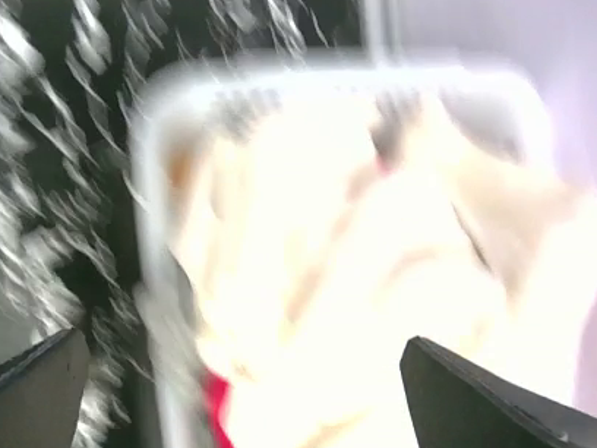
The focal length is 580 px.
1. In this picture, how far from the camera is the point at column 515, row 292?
Roughly 0.290 meters.
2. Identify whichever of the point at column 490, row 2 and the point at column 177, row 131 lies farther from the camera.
The point at column 490, row 2.
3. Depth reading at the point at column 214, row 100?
Roughly 0.328 meters.
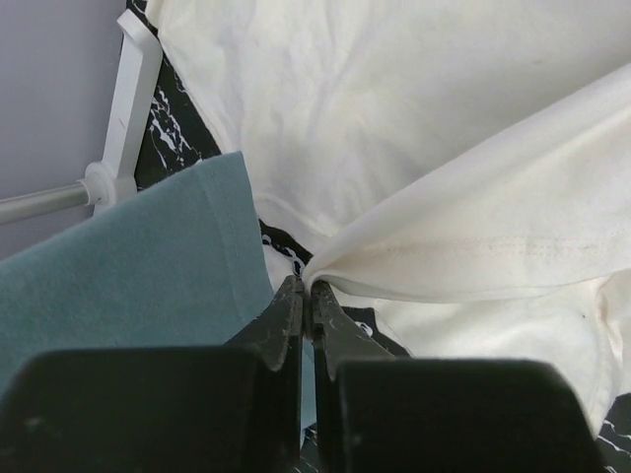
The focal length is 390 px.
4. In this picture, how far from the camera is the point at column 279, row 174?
Roughly 0.271 meters.
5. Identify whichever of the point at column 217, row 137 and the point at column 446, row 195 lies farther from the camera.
The point at column 217, row 137.
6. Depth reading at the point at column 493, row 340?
Roughly 0.198 meters.
